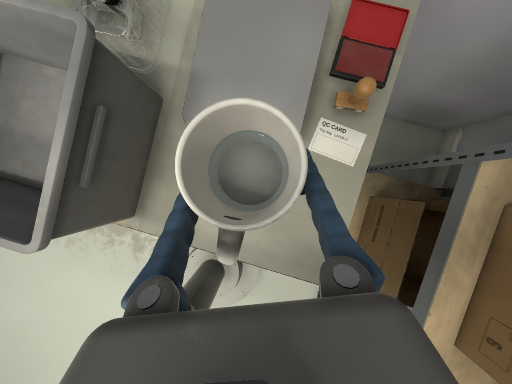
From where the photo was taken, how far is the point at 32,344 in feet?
4.146

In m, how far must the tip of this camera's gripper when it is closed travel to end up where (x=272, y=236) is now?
0.247

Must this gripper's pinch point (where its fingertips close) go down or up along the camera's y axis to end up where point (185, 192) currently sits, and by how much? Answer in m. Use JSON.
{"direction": "down", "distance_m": 0.023}

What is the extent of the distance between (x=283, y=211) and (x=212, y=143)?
0.270ft

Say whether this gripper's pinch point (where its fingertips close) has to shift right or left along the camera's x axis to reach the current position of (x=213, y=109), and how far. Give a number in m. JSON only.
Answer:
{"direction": "left", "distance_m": 0.019}

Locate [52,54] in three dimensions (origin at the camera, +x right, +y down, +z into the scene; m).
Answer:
(-0.367, -0.248, 0.325)

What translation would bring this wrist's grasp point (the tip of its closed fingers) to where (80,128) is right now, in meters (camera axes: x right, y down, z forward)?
(-0.227, -0.061, 0.064)

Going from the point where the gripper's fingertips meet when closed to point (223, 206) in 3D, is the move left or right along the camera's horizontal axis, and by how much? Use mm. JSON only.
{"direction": "left", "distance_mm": 21}

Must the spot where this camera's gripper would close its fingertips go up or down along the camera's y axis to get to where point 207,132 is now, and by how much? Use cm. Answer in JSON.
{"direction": "up", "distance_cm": 1.9}

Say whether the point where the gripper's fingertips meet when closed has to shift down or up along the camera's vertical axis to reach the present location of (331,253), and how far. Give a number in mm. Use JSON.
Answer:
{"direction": "down", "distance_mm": 51}

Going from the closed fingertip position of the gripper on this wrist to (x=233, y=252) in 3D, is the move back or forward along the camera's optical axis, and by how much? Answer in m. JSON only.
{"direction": "back", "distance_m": 0.054}

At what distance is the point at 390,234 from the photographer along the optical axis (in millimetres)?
786

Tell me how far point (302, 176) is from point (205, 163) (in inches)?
3.29

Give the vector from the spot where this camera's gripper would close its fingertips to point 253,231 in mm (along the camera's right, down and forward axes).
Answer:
(1, 108, 215)

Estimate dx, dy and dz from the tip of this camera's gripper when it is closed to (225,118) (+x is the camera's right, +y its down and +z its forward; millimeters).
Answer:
(-15, -27, -53)

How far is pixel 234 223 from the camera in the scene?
112 mm

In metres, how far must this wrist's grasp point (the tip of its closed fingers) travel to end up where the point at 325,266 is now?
0.122

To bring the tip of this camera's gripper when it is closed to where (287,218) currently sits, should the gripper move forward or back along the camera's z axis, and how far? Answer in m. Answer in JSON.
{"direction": "forward", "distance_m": 0.210}

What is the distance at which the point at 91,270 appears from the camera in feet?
3.993

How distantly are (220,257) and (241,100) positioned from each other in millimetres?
102
